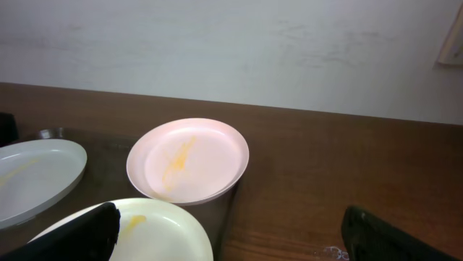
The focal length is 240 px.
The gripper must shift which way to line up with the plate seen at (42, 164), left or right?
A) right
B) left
B

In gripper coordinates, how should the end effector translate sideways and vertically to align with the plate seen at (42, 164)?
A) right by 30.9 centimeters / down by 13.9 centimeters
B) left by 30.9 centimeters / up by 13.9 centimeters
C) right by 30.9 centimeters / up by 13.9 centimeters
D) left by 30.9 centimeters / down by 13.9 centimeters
D

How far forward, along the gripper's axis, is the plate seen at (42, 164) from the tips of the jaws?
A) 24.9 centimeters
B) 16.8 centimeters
A

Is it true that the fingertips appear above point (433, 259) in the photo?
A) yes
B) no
A

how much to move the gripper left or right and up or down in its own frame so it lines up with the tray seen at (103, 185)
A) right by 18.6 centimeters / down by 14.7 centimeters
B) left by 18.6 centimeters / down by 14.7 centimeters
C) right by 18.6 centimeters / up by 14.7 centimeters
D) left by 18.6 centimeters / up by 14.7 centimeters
B

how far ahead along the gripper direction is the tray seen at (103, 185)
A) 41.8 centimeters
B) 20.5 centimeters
B

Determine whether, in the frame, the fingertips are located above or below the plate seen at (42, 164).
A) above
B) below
B

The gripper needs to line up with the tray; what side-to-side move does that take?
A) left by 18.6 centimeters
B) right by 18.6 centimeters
A

